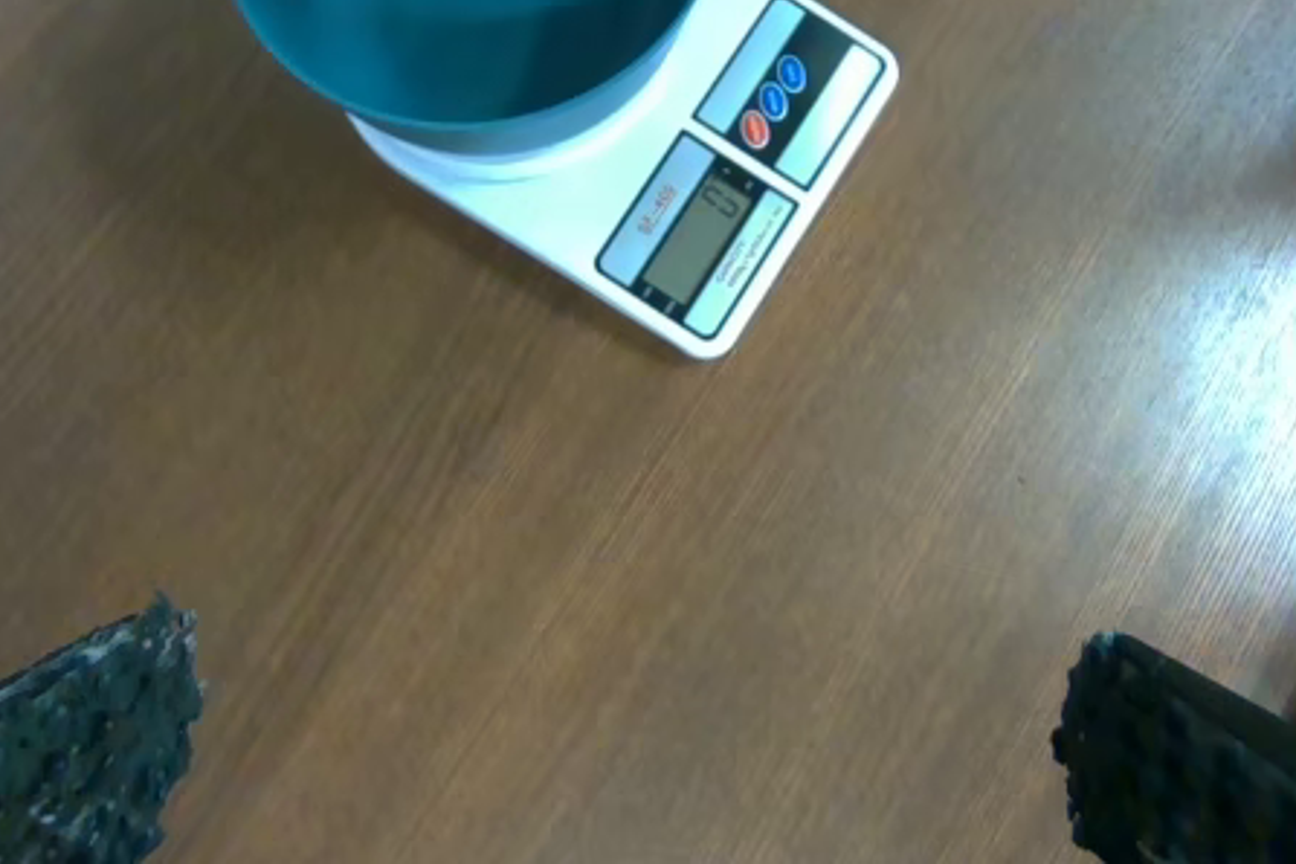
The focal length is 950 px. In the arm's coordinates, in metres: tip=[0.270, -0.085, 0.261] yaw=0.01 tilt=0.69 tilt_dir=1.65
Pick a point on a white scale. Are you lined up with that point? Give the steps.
White scale: at (665, 207)
Going straight down, the gripper lands at: (678, 596)
Gap right in the picture ≈ -0.006 m
Gap up in the picture ≈ 0.149 m
Picture right, in the arm's axes = (cos(yaw), sin(yaw)) = (cos(0.01), sin(0.01)) = (1.000, 0.010)
Picture up, in the arm's axes = (-sin(yaw), cos(yaw)) = (-0.010, 1.000)
Move = gap right · picture right + gap up · picture up = -0.006 · (1.000, 0.010) + 0.149 · (-0.010, 1.000) = (-0.007, 0.149) m
New position = tip + move = (0.270, -0.085) + (-0.007, 0.149) = (0.263, 0.064) m
Distance to move = √((-0.007)² + 0.149²) = 0.149 m
Lined up (within 0.02 m)? 0.149 ≥ 0.02, so no
